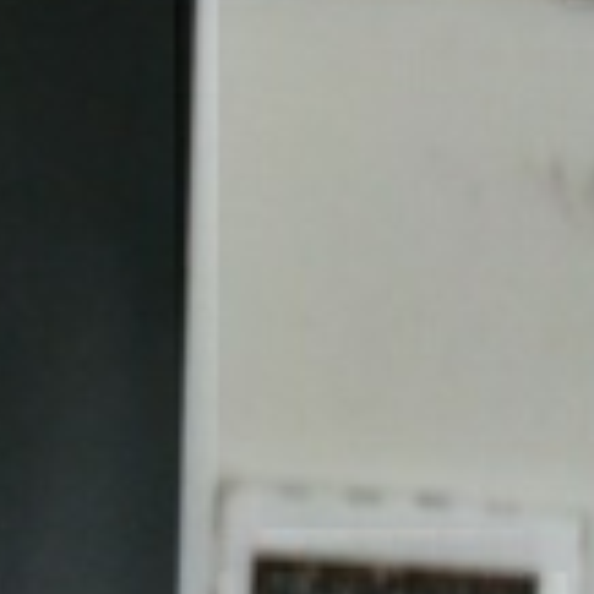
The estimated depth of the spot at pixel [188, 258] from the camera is 8.3 cm.
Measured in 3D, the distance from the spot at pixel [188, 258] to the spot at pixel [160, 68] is 1.1 cm.
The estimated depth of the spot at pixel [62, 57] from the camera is 7.9 cm.
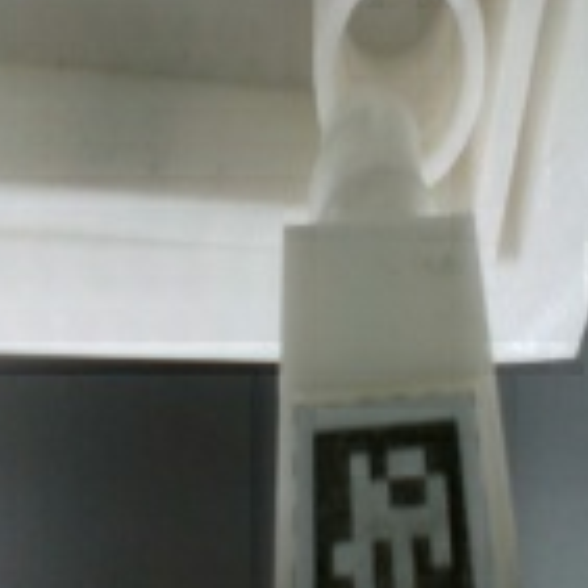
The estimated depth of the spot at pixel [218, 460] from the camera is 21.8 cm.
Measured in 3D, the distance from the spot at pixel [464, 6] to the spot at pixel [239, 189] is 5.2 cm.
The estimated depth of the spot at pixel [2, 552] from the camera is 23.7 cm.
